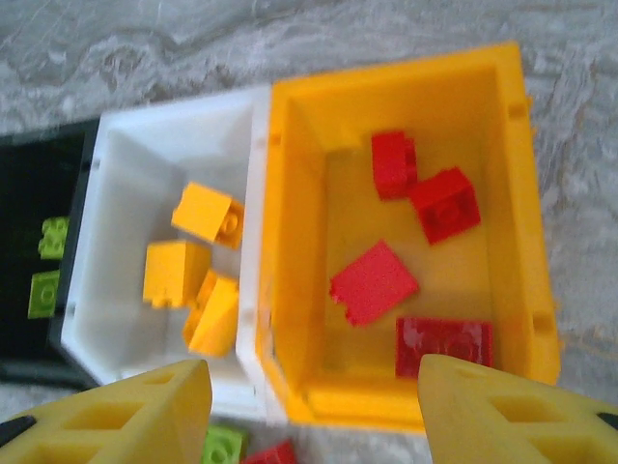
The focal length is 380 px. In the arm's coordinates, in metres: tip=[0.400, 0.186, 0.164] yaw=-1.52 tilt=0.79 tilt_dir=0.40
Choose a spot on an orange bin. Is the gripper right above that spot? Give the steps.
Orange bin: at (386, 68)
Spot straight below the gripper: (394, 357)
Error right in the picture ≈ 0.018 m, ignoring height (the point only appears left of the landing spot because of the viewpoint)
Error up in the picture ≈ 0.137 m
Picture right, in the arm's axes = (cos(yaw), sin(yaw)) = (cos(-1.52), sin(-1.52)) = (0.051, -0.999)
Picture up, in the arm's axes = (-sin(yaw), cos(yaw)) = (0.999, 0.051)
Move = error right * picture right + error up * picture up = 0.018 * (0.051, -0.999) + 0.137 * (0.999, 0.051) = (0.138, -0.011) m
Target = tip + move = (0.400, 0.186) + (0.138, -0.011) = (0.538, 0.175) m
Distance to move = sqrt(0.138^2 + (-0.011)^2) = 0.138 m
Lined up (within 0.02 m)? 0.138 >= 0.02, so no
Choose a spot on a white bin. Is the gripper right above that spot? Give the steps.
White bin: at (126, 145)
Spot straight below the gripper: (394, 357)
Error right in the picture ≈ -0.153 m
Error up in the picture ≈ 0.135 m
Picture right, in the arm's axes = (cos(yaw), sin(yaw)) = (cos(-1.52), sin(-1.52)) = (0.051, -0.999)
Picture up, in the arm's axes = (-sin(yaw), cos(yaw)) = (0.999, 0.051)
Move = error right * picture right + error up * picture up = -0.153 * (0.051, -0.999) + 0.135 * (0.999, 0.051) = (0.127, 0.160) m
Target = tip + move = (0.400, 0.186) + (0.127, 0.160) = (0.527, 0.346) m
Distance to move = sqrt(0.127^2 + 0.160^2) = 0.204 m
Lined up (within 0.02 m)? 0.204 >= 0.02, so no
